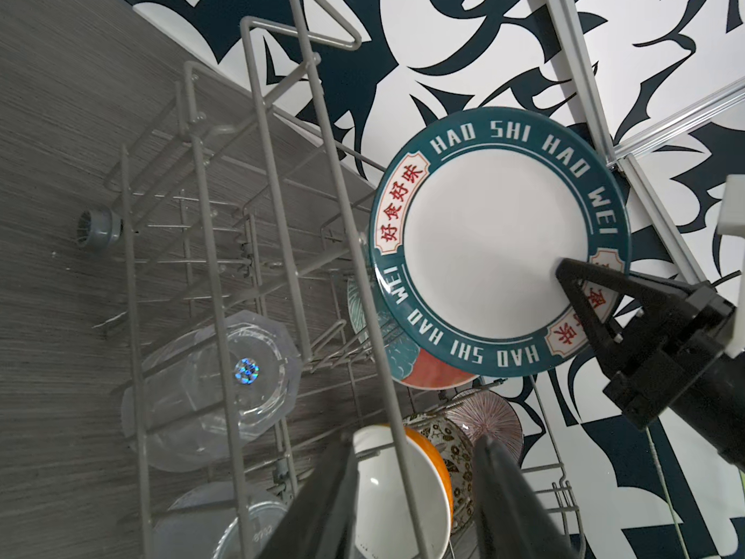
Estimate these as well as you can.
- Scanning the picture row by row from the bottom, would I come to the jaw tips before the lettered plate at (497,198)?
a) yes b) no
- a
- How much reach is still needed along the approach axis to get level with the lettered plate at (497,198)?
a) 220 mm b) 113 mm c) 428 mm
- a
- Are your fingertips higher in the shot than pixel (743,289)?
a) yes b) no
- b
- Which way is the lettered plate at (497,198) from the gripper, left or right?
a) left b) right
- b
